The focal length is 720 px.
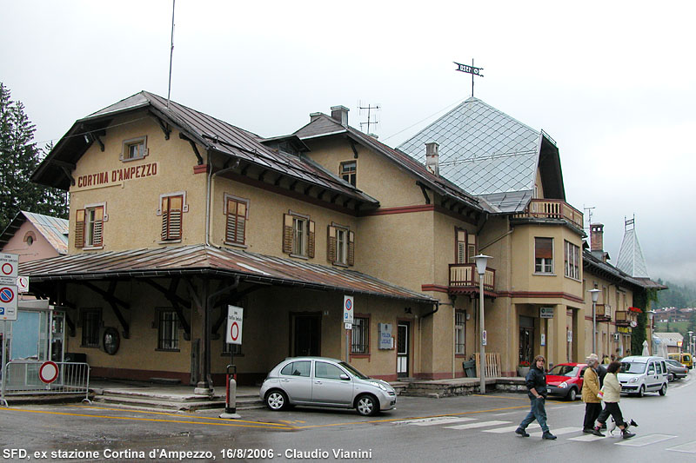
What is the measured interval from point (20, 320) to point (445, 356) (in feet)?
54.6

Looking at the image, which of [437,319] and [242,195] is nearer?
[242,195]

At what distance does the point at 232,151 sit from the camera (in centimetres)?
2325

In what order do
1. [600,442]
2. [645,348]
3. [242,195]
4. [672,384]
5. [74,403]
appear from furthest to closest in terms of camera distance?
[645,348] > [672,384] > [242,195] > [74,403] > [600,442]

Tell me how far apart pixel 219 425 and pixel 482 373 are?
47.5ft

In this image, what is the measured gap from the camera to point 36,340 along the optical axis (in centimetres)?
2022

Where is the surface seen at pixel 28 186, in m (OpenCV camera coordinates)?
(-24.85, -3.52, 56.12)

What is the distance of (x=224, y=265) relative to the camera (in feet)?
63.6

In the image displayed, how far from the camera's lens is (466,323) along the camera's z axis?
32125 millimetres

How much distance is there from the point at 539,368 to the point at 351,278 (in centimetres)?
1296

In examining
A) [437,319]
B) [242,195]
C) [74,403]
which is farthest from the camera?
[437,319]

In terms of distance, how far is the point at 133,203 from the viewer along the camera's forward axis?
2486 centimetres

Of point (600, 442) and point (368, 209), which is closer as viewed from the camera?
point (600, 442)

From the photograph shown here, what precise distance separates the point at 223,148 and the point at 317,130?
1000 cm

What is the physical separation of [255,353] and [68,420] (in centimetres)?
1041

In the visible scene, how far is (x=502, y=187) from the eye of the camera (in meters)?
34.4

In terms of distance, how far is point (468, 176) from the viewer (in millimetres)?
35875

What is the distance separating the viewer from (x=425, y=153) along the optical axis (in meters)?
36.0

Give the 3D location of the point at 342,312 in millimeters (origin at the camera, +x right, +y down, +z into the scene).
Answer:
(-189, 2700, 24094)

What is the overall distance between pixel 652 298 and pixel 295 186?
44.2 metres

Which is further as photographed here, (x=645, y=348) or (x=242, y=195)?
(x=645, y=348)

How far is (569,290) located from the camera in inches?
1330

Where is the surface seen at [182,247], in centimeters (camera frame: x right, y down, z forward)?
(-524, 50, 2284)
